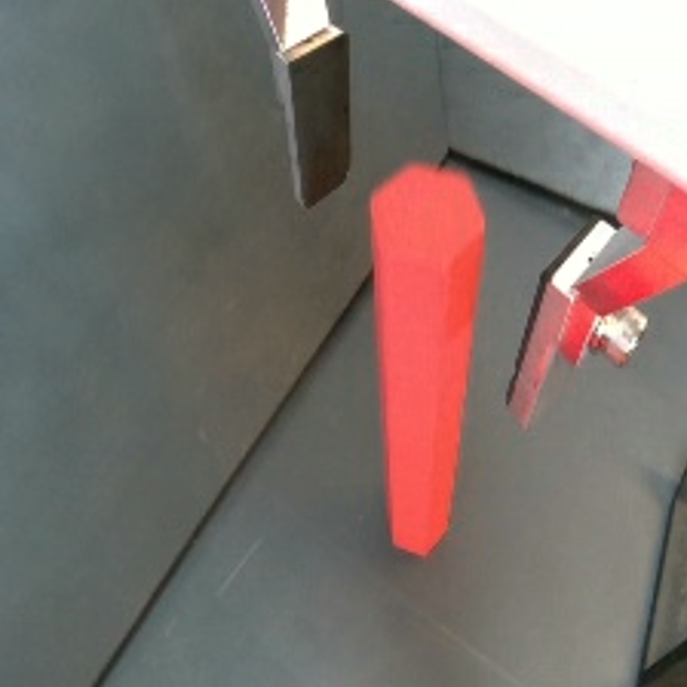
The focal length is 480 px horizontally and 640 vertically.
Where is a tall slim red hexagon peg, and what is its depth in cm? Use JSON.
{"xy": [430, 225], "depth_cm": 12.9}
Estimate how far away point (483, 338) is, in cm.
30.4
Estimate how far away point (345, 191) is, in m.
0.315
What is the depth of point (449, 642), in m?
0.223
